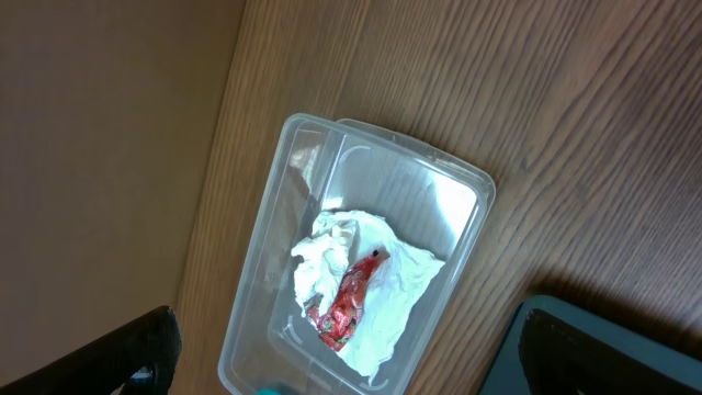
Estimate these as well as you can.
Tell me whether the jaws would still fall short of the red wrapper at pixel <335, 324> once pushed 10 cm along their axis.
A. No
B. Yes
B
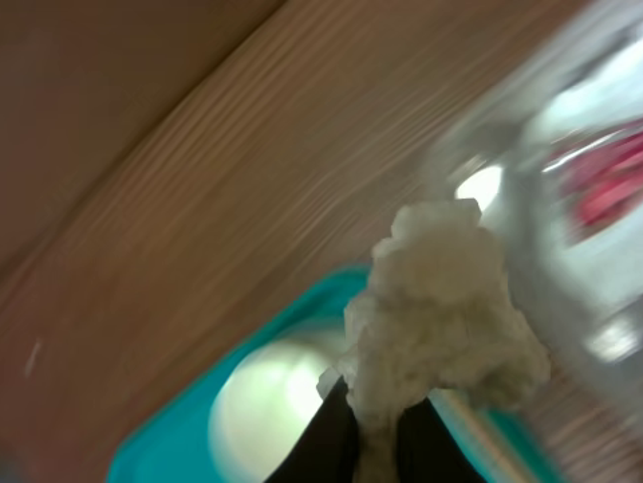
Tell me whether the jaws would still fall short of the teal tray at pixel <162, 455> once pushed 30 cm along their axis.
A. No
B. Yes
A
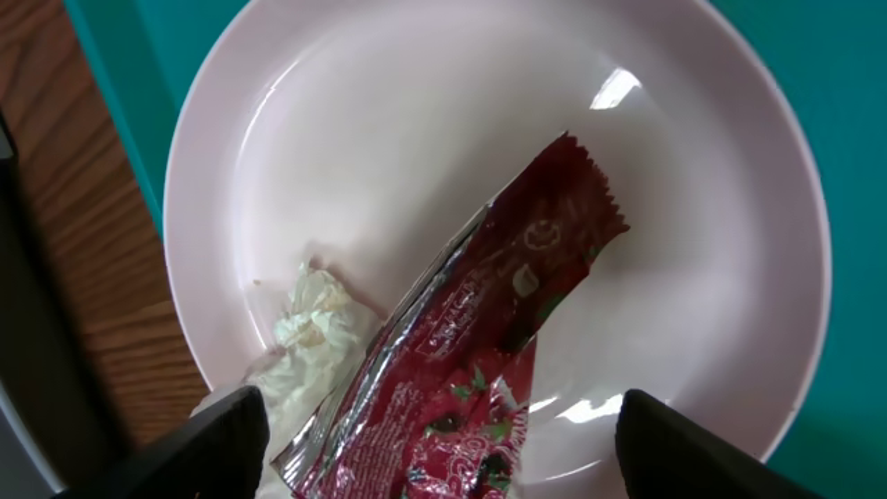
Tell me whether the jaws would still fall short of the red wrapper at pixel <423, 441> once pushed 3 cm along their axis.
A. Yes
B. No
B
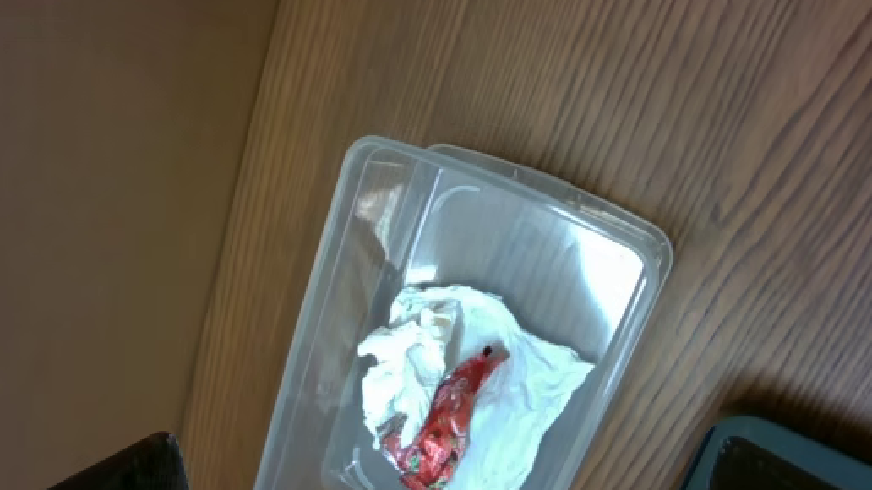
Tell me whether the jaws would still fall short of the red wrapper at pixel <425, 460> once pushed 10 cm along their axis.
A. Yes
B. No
A
